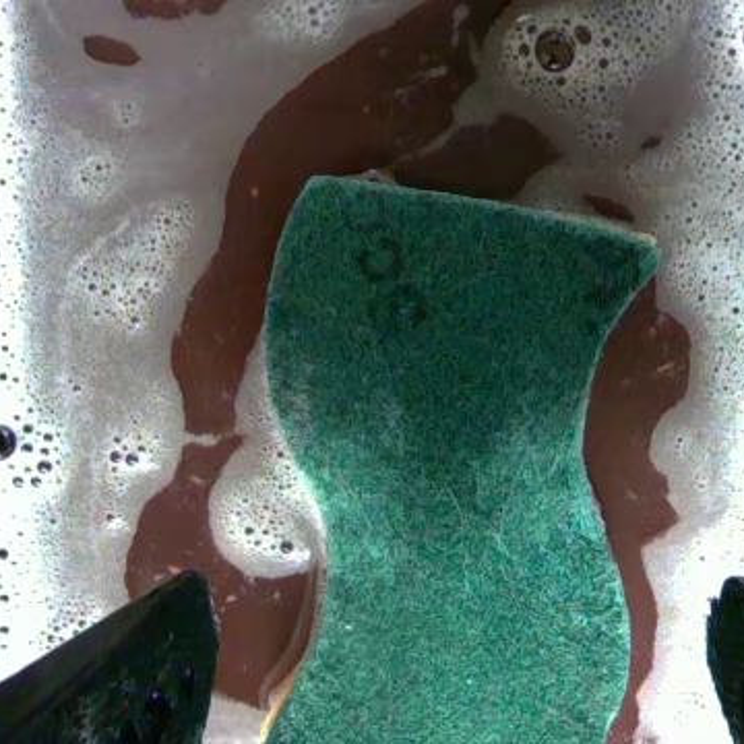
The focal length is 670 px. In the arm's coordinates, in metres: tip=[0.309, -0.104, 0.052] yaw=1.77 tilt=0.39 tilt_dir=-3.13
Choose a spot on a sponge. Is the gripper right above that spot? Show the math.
Sponge: pixel (459, 455)
Going straight down, the gripper lands at: (449, 542)
Error right in the picture ≈ 0.002 m
Error up in the picture ≈ 0.016 m
Picture right, in the arm's axes = (cos(yaw), sin(yaw)) = (cos(1.77), sin(1.77)) = (-0.198, 0.980)
Picture up, in the arm's axes = (-sin(yaw), cos(yaw)) = (-0.980, -0.198)
Move = error right * picture right + error up * picture up = 0.002 * (-0.198, 0.980) + 0.016 * (-0.980, -0.198) = (-0.016, -0.001) m
New position = tip + move = (0.309, -0.104) + (-0.016, -0.001) = (0.293, -0.105) m
Length of the move = sqrt((-0.016)^2 + (-0.001)^2) = 0.016 m
Lined up (within 0.02 m)? 0.016 < 0.02, so yes
